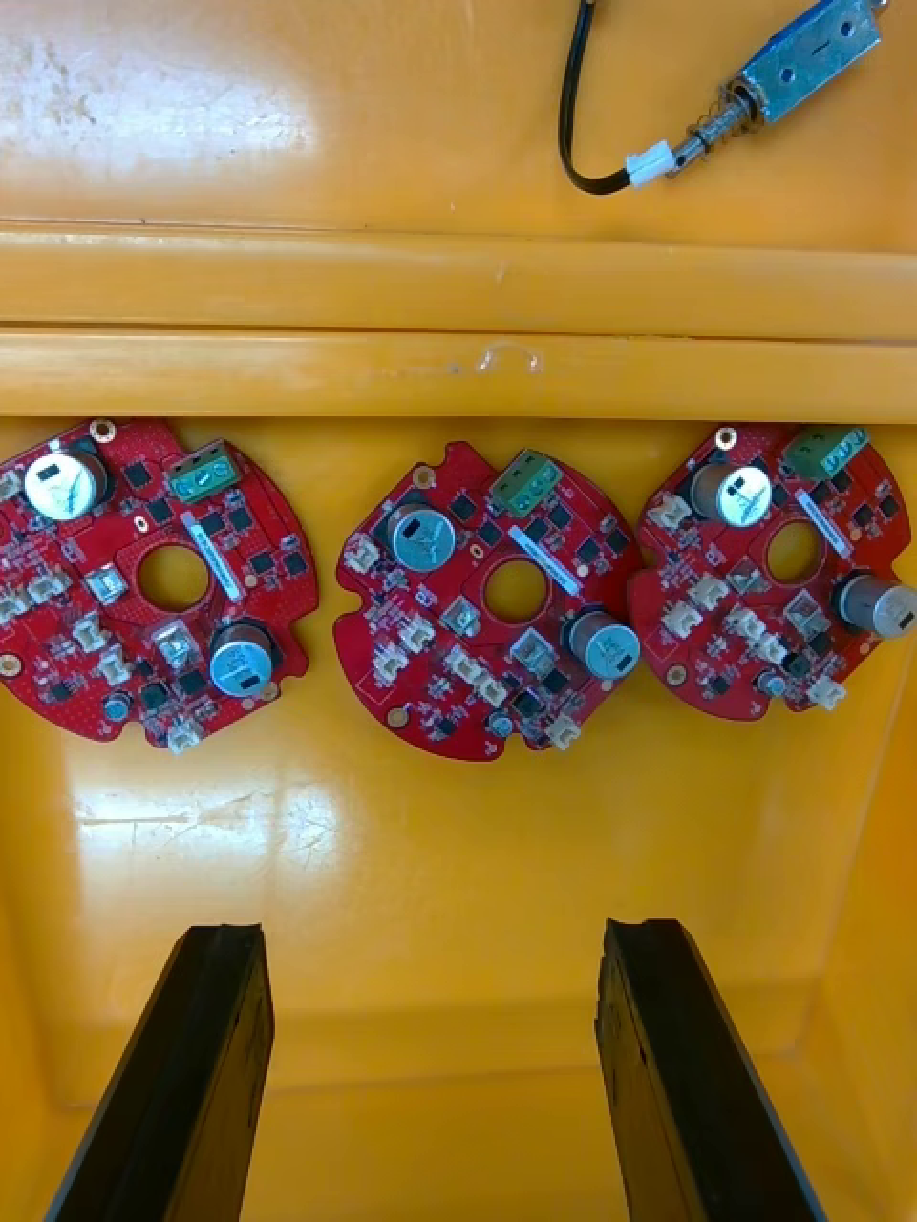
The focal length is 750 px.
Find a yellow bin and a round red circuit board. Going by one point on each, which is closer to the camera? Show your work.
Yellow bin: at (342, 252), depth ~ 12.9 cm
Round red circuit board: at (864, 516), depth ~ 22.1 cm
Comparison: 12.9 < 22.1
Answer: yellow bin
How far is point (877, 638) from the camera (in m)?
0.230
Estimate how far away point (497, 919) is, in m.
0.270
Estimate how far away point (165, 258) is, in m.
0.127
